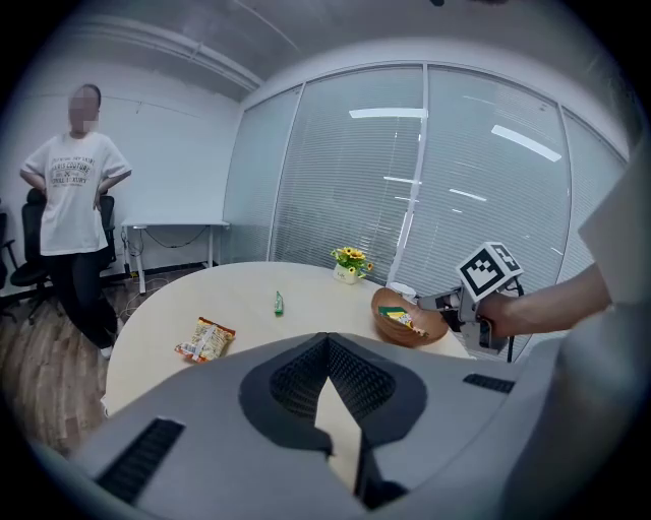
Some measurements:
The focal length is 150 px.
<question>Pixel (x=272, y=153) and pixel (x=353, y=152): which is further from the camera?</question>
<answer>Pixel (x=272, y=153).</answer>
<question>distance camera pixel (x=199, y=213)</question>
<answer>1.58 metres.</answer>
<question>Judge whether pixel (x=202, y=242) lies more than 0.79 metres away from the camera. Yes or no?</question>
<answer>Yes.</answer>
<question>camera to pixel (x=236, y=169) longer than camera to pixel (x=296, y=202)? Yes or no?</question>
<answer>Yes.</answer>
